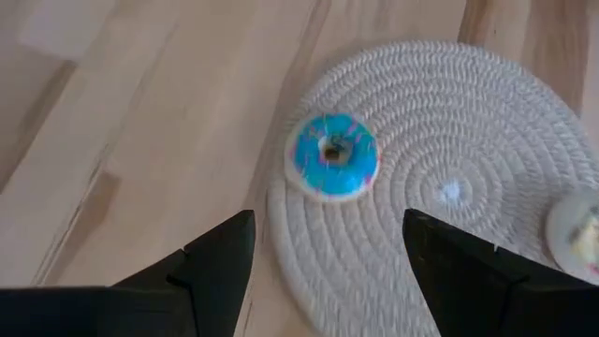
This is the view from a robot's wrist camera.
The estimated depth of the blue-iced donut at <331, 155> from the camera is six inches.
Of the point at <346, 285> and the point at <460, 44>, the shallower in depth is the point at <346, 285>.
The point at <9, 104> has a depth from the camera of seven inches.
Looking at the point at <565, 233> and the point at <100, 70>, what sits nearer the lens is the point at <565, 233>.
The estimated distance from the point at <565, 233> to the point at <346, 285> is four inches.
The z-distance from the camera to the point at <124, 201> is six inches.
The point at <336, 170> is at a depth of six inches.
